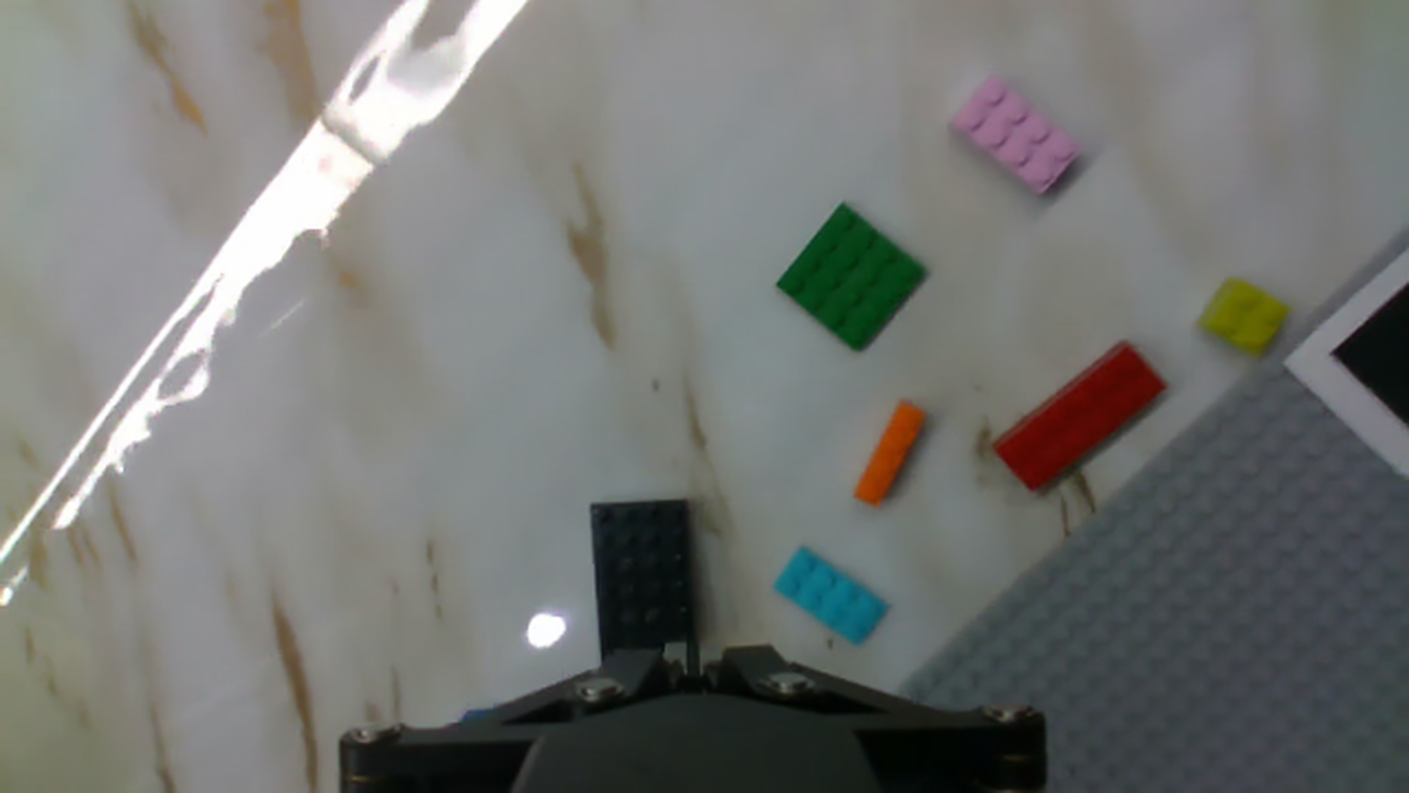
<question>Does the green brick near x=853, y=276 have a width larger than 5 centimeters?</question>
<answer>No.</answer>
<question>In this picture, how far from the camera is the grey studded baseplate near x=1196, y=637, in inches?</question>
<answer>Roughly 11.6 inches.</answer>
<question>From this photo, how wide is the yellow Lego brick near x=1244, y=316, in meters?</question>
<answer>Roughly 0.018 meters.</answer>
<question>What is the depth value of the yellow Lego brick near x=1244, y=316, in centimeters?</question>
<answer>Roughly 27.2 centimeters.</answer>
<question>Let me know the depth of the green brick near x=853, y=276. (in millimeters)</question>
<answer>Roughly 293 millimeters.</answer>
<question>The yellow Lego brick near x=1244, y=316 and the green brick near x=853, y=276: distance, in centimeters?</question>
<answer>Roughly 10.6 centimeters.</answer>
